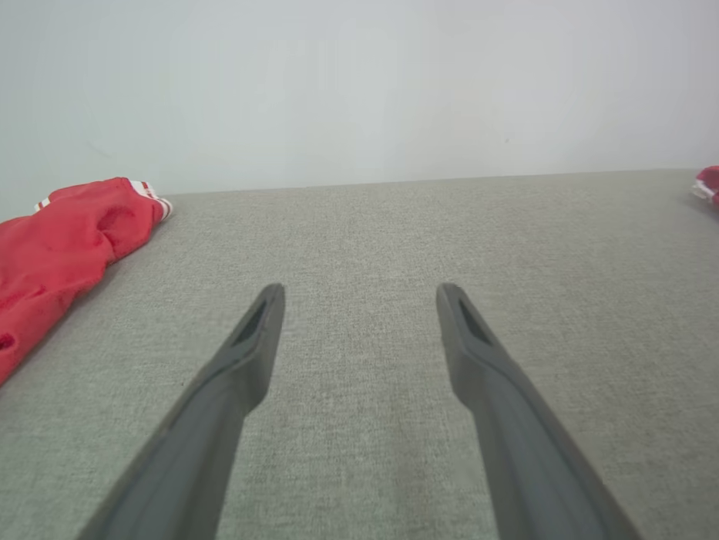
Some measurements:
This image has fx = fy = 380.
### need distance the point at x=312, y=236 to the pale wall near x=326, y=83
approx. 291 mm

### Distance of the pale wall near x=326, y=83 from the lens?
approx. 483 mm

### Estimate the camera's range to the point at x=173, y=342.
approx. 200 mm

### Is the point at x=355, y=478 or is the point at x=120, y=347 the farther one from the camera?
the point at x=120, y=347

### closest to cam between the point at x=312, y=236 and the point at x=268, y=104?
the point at x=312, y=236

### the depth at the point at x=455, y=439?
approx. 153 mm

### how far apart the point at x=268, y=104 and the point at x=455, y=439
approx. 472 mm

